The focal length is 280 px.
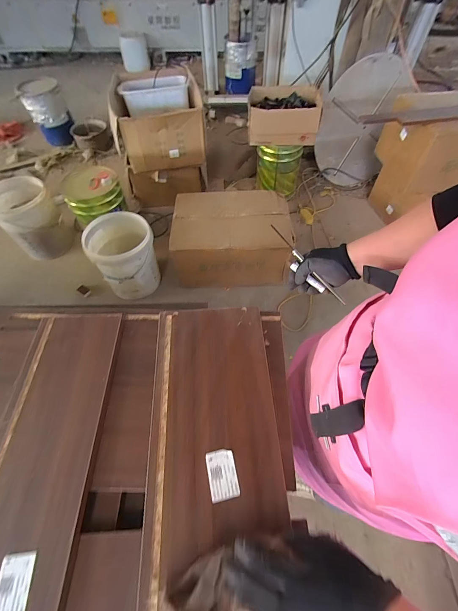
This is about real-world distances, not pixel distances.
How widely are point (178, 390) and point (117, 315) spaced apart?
0.664ft

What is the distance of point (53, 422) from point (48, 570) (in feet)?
0.60

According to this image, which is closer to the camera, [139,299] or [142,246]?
[142,246]

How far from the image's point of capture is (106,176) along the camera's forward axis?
148.5 centimetres

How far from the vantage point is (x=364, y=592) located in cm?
29.4

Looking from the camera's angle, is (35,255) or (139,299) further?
(35,255)

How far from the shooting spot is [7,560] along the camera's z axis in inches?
14.94

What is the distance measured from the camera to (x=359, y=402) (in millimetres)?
325

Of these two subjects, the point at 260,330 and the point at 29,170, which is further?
the point at 29,170

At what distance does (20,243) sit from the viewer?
62.85 inches

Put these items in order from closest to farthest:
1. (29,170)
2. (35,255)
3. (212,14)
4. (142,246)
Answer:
(142,246) → (35,255) → (212,14) → (29,170)

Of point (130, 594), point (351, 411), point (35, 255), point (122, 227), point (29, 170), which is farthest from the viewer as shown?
point (29, 170)

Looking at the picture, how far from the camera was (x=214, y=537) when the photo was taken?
0.38 m

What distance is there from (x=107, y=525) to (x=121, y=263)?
106.9cm

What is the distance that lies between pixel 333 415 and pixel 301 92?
177.7 cm

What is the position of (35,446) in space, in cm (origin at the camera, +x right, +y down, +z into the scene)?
(-29.6, 21.5, 44.6)

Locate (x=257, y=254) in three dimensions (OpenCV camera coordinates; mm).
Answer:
(141, -252, 1356)

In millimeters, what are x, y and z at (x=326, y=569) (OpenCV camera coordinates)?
(104, 280, 306)

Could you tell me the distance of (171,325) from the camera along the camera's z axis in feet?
1.80

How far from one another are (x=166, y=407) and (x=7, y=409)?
0.26 metres

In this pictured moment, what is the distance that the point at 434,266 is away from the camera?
21.4 cm

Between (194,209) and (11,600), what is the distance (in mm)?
1358

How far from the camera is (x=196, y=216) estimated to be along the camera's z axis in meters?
1.41
